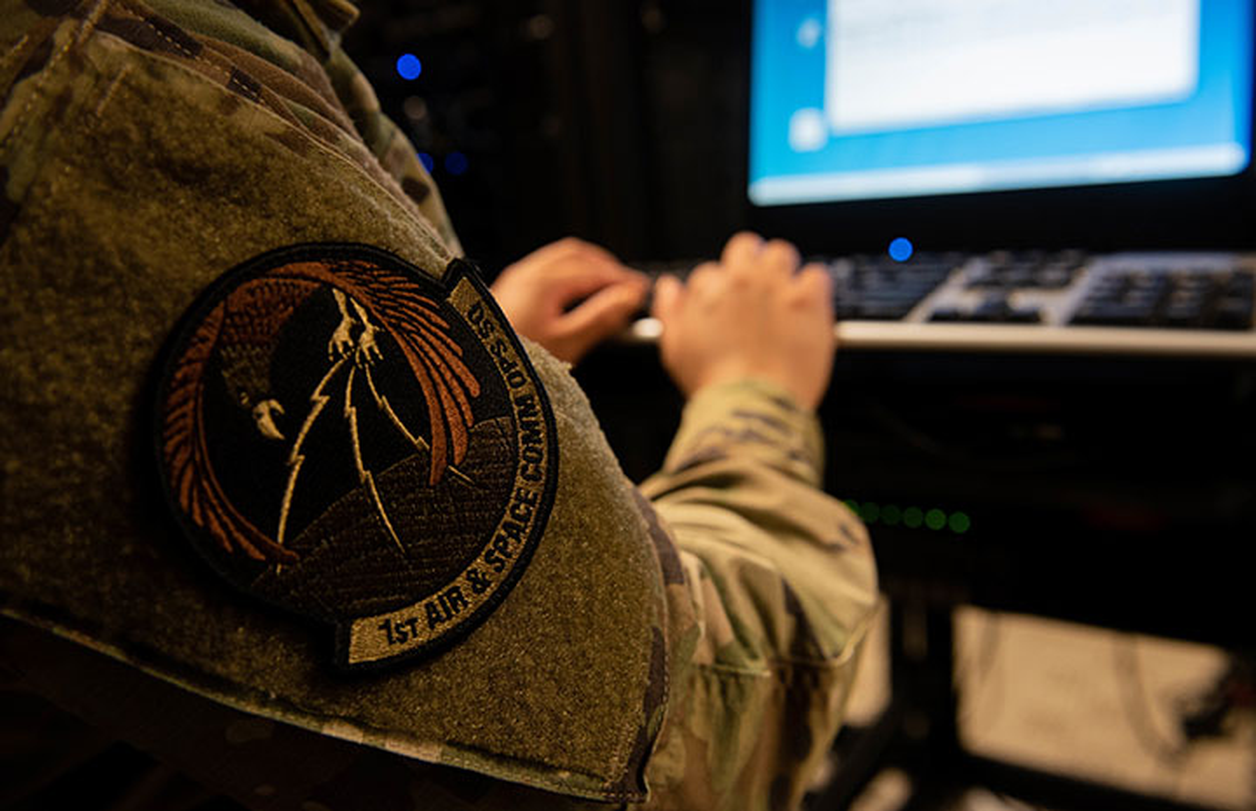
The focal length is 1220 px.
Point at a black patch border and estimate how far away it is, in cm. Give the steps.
Location: (428, 281)
Endpoints: (246, 260), (466, 633)
Apparent span = √((466 − 246)² + (633 − 260)²) = 433 px
Physical span ≈ 9.6 cm
Depth = focal length × physical span / apparent span = 1220 × 9.6 / 433 = 27.0 cm
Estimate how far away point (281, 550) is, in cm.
26.7
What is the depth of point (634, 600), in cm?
30.7
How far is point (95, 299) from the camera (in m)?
0.254
